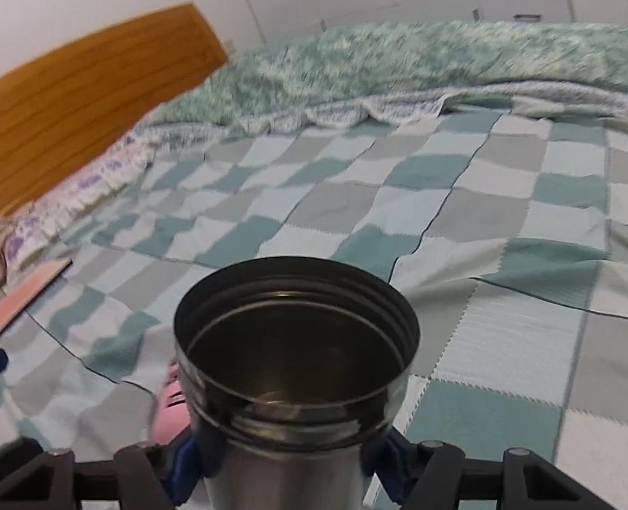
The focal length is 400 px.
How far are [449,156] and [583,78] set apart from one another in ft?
1.167

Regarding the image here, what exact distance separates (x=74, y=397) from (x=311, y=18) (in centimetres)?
217.2

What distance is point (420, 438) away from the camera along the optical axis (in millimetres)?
229

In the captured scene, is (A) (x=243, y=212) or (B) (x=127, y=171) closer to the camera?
(A) (x=243, y=212)

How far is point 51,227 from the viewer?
2.885 feet

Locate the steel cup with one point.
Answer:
(294,373)

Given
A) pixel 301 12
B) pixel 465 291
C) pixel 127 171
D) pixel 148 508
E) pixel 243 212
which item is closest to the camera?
pixel 148 508

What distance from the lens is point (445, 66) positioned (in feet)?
2.428

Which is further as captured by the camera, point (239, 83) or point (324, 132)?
point (239, 83)

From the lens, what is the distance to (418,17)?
1.660 meters

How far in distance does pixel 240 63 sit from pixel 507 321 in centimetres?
115.8

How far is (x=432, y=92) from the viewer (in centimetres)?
73.7

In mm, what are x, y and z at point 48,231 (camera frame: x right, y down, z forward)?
(-669, -90, 871)

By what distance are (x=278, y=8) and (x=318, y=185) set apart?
6.398 ft

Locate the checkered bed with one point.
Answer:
(532,200)

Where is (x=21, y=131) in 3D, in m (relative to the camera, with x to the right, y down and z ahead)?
(-1.013, -0.498, 1.116)

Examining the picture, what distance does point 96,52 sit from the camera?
1.328 meters

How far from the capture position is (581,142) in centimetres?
50.1

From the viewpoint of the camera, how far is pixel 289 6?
1.948m
